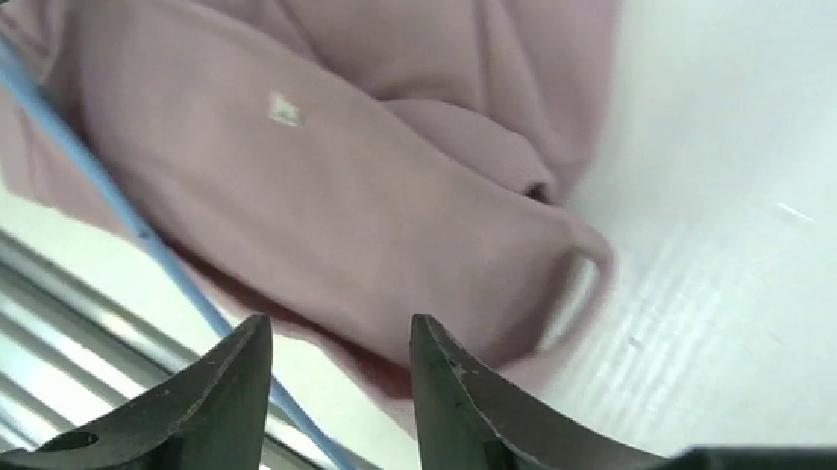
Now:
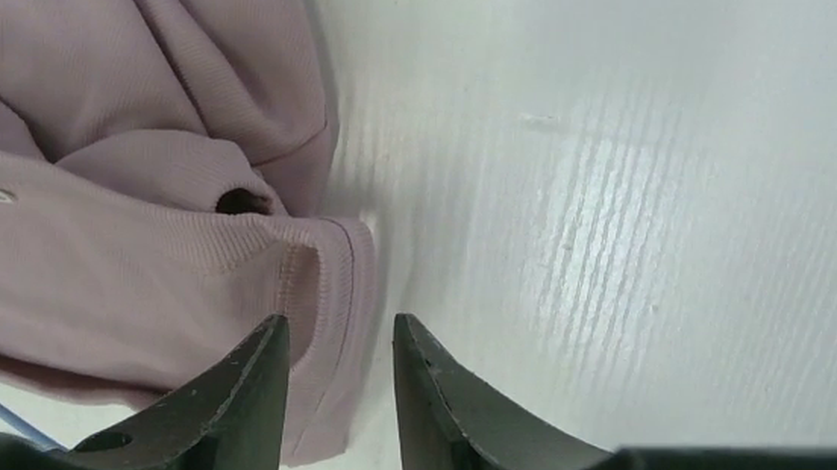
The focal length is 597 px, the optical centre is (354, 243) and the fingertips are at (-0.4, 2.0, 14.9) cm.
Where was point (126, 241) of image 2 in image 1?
[405, 195]
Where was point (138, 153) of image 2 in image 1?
[442, 122]
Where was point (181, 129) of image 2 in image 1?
[480, 114]
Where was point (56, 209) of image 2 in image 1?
[345, 146]
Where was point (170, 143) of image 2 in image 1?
[473, 122]
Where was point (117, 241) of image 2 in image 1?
[395, 192]
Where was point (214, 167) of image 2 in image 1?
[514, 156]
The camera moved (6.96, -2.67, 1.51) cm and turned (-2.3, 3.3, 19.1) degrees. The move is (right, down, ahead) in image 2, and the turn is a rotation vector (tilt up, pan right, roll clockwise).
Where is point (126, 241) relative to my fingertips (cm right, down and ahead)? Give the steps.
In image 1: (405, 195)
Lens distortion: small
Corrected for the turn = (405, 195) rotated by (2.3, -3.3, -19.1) degrees = (349, 163)
Disparity in x = 349 − 126 = 223 px
Pixels from centre = 349 − 354 = -5 px
Depth = (focal length × move right − pixels from centre × move ahead) / disparity = (597 × 6.96 − (-5) × 1.51) / 223 = (4155.12 − (-7.55)) / 223 = 4162.67 / 223 = 18.7 cm
Right of the camera = (x − centre x) × depth / focal length = (126 − 354) × 18.7 / 597 = -7.1 cm
Down from the camera = (y − centre y) × depth / focal length = (241 − 243) × 18.7 / 597 = -0.1 cm
From the fingertips = (right, down, depth) − fingertips = (-7.1, -0.1, 18.7) − (-0.4, 2.0, 14.9) = (-6.7, -2.1, 3.8) cm
Between the fingers? no
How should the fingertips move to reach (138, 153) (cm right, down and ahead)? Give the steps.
In image 1: (442, 122)
Lens distortion: small
Corrected for the turn = (442, 122) rotated by (2.3, -3.3, -19.1) degrees = (360, 81)
Disparity in x = 360 − 138 = 222 px
Pixels from centre = 360 − 354 = 6 px
Depth = (focal length × move right − pixels from centre × move ahead) / disparity = (597 × 6.96 − 6 × 1.51) / 222 = (4155.12 − 9.06) / 222 = 4146.06 / 222 = 18.7 cm
Right of the camera = (x − centre x) × depth / focal length = (138 − 354) × 18.7 / 597 = -6.8 cm
Down from the camera = (y − centre y) × depth / focal length = (153 − 243) × 18.7 / 597 = -2.8 cm
From the fingertips = (right, down, depth) − fingertips = (-6.8, -2.8, 18.7) − (-0.4, 2.0, 14.9) = (-6.4, -4.8, 3.8) cm
Between the fingers? no
